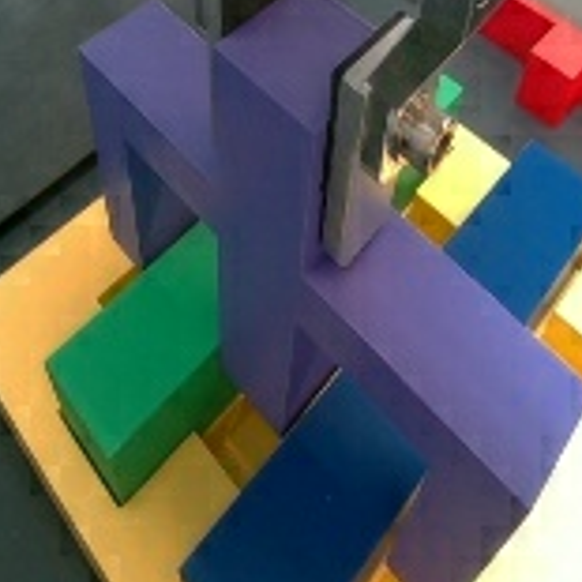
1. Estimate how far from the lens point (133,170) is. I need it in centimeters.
Approx. 19.5 cm.
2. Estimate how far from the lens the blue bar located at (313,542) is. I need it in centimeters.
Approx. 17.0 cm.
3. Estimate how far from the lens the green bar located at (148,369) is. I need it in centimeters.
Approx. 19.2 cm.
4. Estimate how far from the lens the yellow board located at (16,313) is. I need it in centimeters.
Approx. 23.5 cm.
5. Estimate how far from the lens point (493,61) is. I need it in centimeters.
Approx. 42.5 cm.
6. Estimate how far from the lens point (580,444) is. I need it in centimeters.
Approx. 22.2 cm.
